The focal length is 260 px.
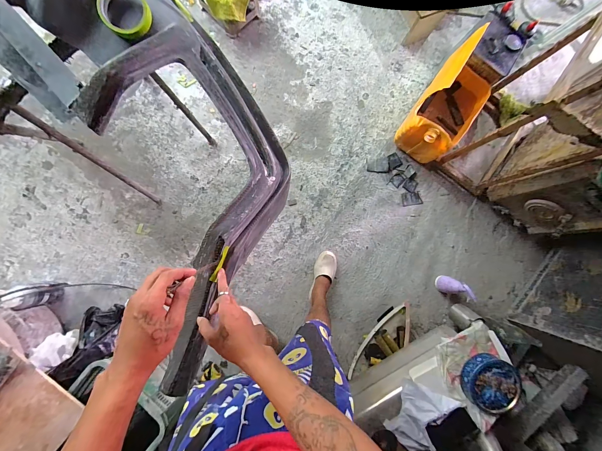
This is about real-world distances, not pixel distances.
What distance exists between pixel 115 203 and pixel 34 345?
64.0 cm

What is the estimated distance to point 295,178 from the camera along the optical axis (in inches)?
53.21

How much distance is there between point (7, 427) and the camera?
2.585 ft

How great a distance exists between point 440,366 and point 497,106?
1460 millimetres

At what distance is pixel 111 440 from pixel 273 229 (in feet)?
3.419

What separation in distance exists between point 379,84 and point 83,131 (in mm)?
1539

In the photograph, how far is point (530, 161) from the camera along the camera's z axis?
1.288m

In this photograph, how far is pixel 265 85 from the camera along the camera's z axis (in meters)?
1.387

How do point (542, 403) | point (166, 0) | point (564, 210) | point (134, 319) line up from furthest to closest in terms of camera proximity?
point (564, 210), point (542, 403), point (166, 0), point (134, 319)

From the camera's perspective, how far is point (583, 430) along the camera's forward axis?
4.074 ft

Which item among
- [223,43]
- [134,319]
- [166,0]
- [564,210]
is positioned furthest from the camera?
[223,43]

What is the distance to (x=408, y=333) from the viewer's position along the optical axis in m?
1.214

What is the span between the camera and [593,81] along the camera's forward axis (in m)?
0.763

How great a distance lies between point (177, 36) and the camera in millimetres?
523

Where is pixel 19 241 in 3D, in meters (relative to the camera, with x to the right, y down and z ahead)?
(-1.305, 0.072, 1.212)

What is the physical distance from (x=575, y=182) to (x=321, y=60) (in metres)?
1.288

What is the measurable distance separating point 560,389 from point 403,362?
0.610 m

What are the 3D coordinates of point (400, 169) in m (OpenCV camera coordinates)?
(0.536, -0.303, 1.405)

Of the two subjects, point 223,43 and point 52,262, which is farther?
point 223,43

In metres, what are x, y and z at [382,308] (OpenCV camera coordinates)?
(0.411, 0.415, 1.311)

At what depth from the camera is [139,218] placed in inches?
49.25

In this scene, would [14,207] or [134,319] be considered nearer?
[134,319]

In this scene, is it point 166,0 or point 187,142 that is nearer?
point 166,0
